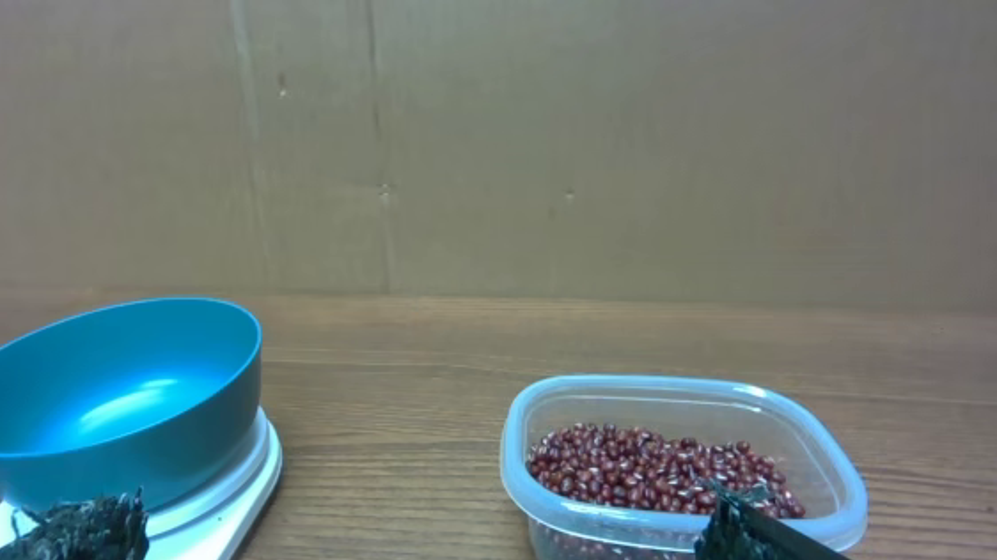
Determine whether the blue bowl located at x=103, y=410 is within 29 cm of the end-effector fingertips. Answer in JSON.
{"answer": false}

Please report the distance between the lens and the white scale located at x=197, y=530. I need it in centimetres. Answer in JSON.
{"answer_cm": 31.3}

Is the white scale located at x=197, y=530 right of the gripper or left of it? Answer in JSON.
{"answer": "left"}

